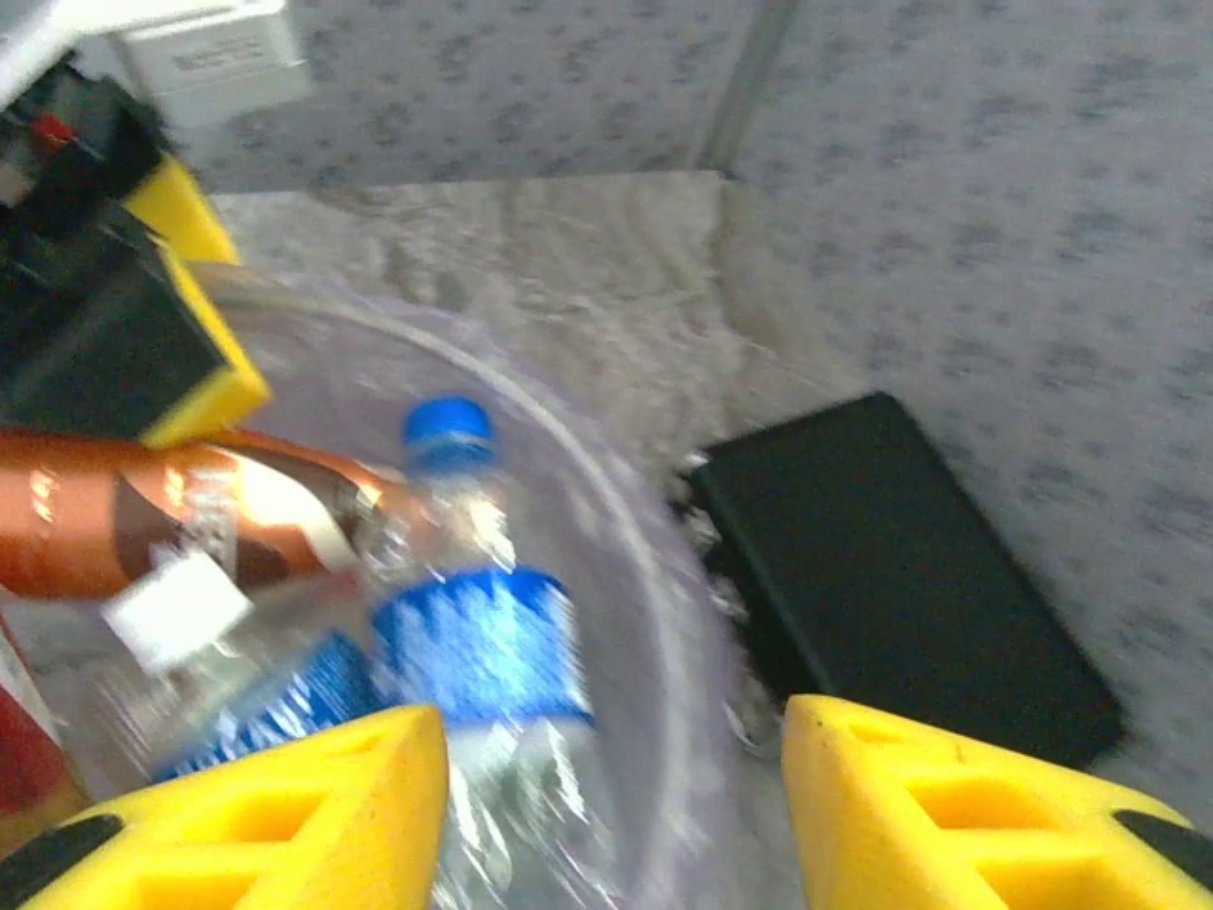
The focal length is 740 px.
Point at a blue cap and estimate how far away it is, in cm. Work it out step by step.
Pixel: (452, 416)
Edge pixels: (404, 422), (487, 417)
Apparent size = √((487 - 404)² + (422 - 417)²) = 83 px
Actual size ≈ 2.7 cm
Depth = focal length · actual size / apparent size = 740 · 2.7 / 83 = 24.1 cm
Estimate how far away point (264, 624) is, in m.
0.23
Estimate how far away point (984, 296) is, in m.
0.56
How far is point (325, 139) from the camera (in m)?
0.67
